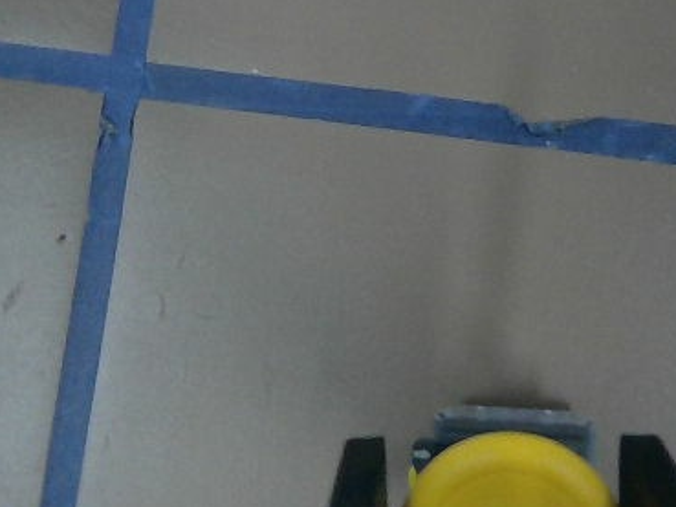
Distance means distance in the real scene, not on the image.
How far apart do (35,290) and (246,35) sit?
0.090 metres

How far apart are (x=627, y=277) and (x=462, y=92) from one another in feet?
0.207

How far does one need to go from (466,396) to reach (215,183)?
8.6 cm

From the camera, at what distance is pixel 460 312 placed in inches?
8.61

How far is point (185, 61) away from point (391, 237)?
73mm

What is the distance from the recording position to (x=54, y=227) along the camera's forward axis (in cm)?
24.3

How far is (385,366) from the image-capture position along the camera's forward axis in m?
0.224

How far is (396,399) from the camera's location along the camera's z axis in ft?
0.733

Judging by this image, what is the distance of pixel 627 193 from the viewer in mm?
208

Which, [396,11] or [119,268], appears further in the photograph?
[119,268]

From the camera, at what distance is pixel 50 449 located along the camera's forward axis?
0.806 ft

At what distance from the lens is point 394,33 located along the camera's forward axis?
0.219 meters

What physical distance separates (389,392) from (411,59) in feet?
0.285

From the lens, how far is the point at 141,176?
0.777 ft

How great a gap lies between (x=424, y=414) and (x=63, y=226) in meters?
0.110

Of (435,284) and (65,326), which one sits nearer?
(435,284)

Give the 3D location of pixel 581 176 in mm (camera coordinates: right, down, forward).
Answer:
(62, -19, 210)

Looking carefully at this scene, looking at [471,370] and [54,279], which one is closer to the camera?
[471,370]

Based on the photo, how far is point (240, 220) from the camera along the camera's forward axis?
0.231 metres

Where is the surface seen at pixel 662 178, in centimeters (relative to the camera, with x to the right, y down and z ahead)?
(8.1, -1.9, 20.6)

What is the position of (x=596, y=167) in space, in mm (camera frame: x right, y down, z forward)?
(65, -22, 209)
